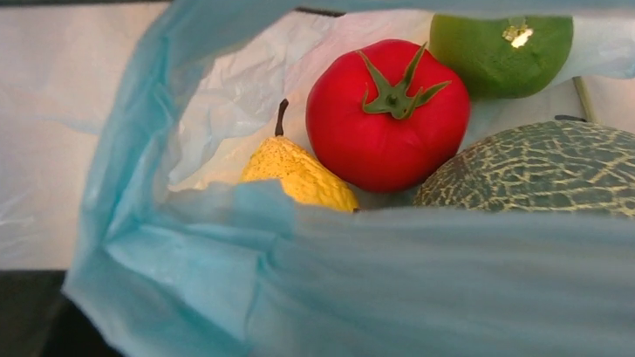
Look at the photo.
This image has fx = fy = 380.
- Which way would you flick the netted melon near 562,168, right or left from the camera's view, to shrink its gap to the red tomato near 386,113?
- Left.
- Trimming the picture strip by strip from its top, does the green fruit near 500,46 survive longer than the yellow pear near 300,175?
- No.
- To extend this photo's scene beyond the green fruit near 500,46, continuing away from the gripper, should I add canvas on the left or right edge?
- Right.
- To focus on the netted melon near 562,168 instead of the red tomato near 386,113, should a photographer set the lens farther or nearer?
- Nearer.
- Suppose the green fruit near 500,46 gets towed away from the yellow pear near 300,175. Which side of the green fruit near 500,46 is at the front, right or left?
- Right.
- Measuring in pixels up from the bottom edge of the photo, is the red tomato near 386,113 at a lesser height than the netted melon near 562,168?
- No.
